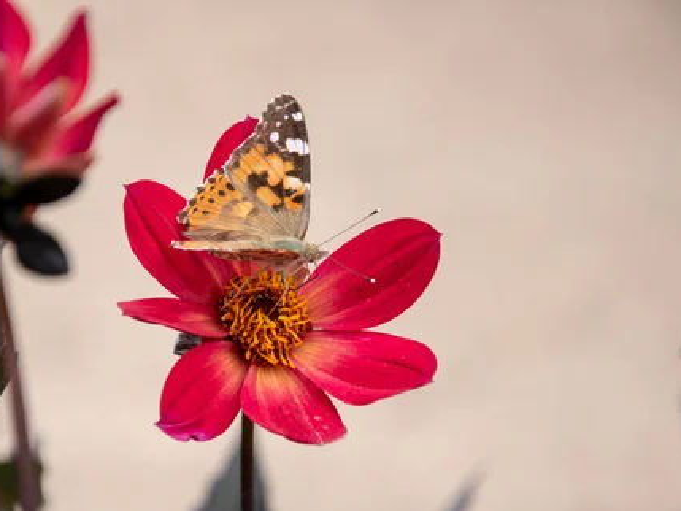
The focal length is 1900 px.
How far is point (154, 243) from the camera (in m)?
0.359
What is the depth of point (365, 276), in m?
0.375
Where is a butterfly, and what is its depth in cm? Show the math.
Pixel: (257, 195)
Endpoints: (227, 259), (299, 103)
Size in pixels = √((299 - 227)² + (259 - 103)²) = 172 px
Physical size ≈ 3.4 cm
Distance = focal length × physical size / size in pixels = 1900 × 3.4 / 172 = 37.6 cm
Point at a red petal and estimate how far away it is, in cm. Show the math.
Pixel: (364, 365)
Endpoints: (292, 359), (434, 368)
Size in pixels = √((434 - 292)² + (368 - 359)²) = 142 px
Physical size ≈ 2.7 cm
Distance = focal length × physical size / size in pixels = 1900 × 2.7 / 142 = 36.1 cm
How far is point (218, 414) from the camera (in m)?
0.343
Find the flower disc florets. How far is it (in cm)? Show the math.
Pixel: (265, 318)
Endpoints: (242, 276), (291, 367)
Size in pixels = √((291 - 242)² + (367 - 276)²) = 103 px
Physical size ≈ 2.0 cm
Distance = focal length × physical size / size in pixels = 1900 × 2.0 / 103 = 36.9 cm
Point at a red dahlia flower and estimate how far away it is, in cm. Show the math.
Pixel: (280, 322)
Endpoints: (121, 303), (432, 354)
Size in pixels = √((432 - 121)² + (354 - 303)²) = 315 px
Physical size ≈ 6.2 cm
Distance = focal length × physical size / size in pixels = 1900 × 6.2 / 315 = 37.4 cm
